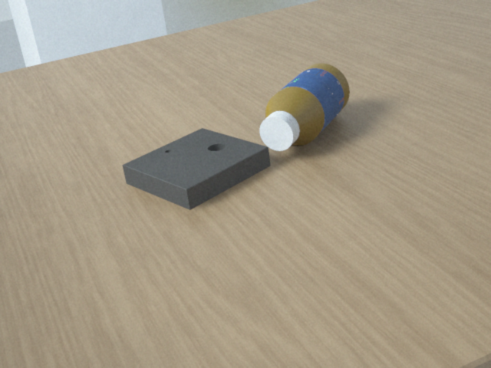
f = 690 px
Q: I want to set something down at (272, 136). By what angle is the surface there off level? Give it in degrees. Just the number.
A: 90
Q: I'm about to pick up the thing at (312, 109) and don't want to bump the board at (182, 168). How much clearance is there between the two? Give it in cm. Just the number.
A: 0.5
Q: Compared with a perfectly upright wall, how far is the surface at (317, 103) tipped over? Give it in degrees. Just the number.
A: 29
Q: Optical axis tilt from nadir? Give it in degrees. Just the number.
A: 64
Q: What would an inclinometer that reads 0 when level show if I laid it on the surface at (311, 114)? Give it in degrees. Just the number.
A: 72
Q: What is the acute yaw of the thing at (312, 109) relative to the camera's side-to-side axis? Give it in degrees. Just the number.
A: 63
